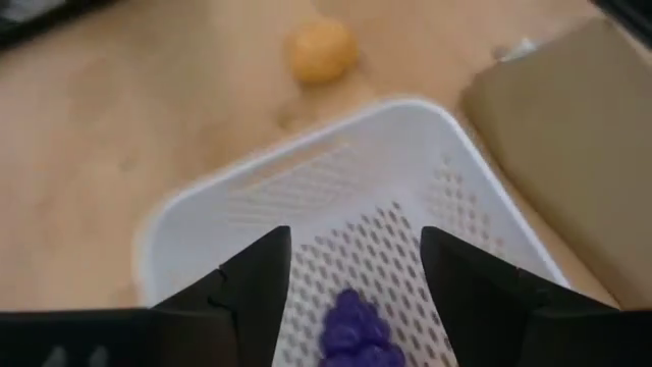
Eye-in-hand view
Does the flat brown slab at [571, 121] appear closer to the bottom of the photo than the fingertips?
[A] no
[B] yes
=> A
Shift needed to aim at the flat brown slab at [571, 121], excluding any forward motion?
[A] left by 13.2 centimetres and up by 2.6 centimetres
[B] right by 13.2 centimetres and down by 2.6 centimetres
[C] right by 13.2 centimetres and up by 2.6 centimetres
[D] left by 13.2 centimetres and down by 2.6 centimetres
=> C
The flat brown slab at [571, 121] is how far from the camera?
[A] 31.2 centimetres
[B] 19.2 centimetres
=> B
